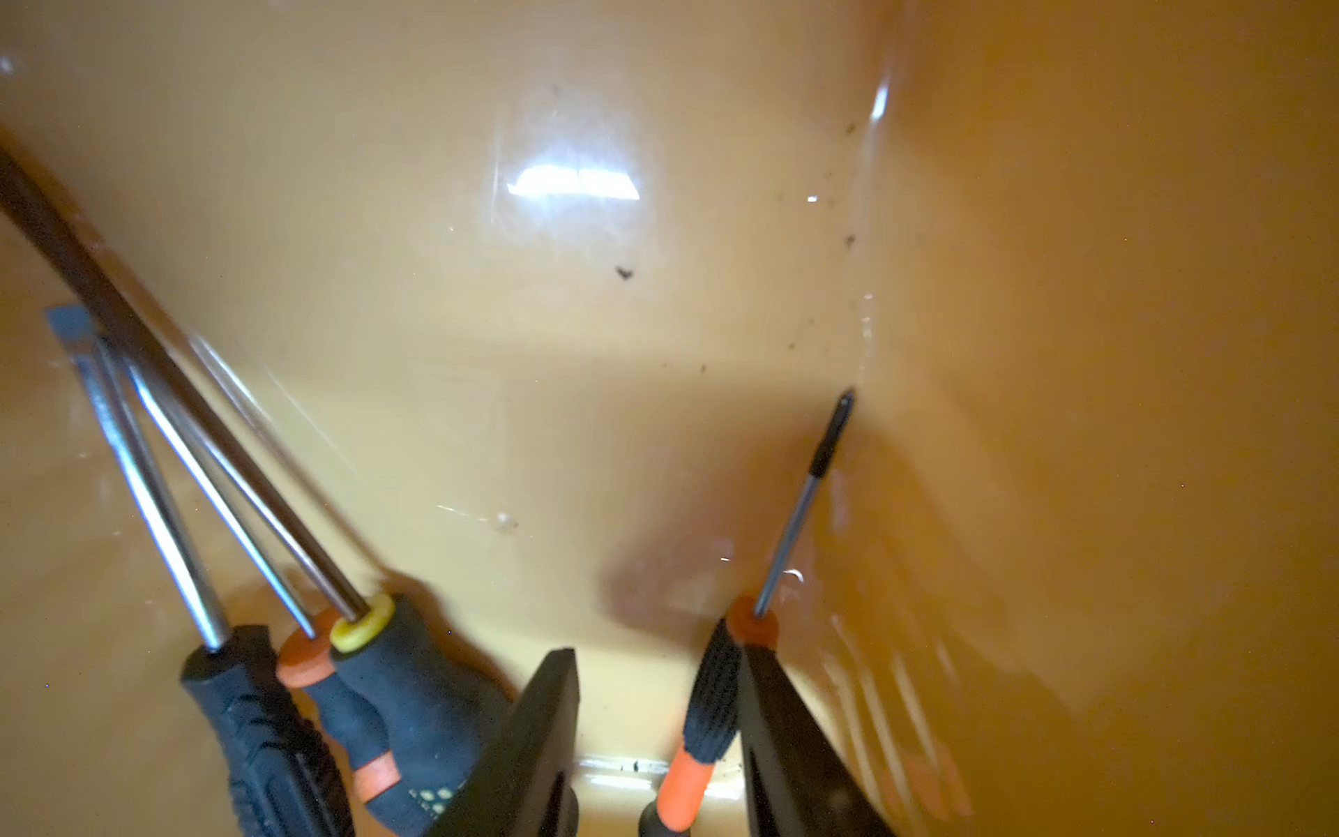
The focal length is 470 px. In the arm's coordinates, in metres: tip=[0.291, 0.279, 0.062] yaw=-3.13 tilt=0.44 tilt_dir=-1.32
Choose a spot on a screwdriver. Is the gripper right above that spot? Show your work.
Screwdriver: pixel (286, 789)
Going straight down, the gripper lands at: (670, 628)
Offset right in the image ≈ -0.096 m
Offset up in the image ≈ -0.040 m
Image right, in the arm's axes = (cos(yaw), sin(yaw)) = (cos(-3.13), sin(-3.13)) = (-1.000, -0.012)
Image up, in the arm's axes = (-sin(yaw), cos(yaw)) = (0.012, -1.000)
Move = offset right × image right + offset up × image up = -0.096 × (-1.000, -0.012) + (-0.040) × (0.012, -1.000) = (0.096, 0.041) m
New position = tip + move = (0.291, 0.279) + (0.096, 0.041) = (0.387, 0.320) m
Distance to move = √(0.096² + 0.041²) = 0.104 m
Lined up (within 0.02 m)? 0.104 ≥ 0.02, so no
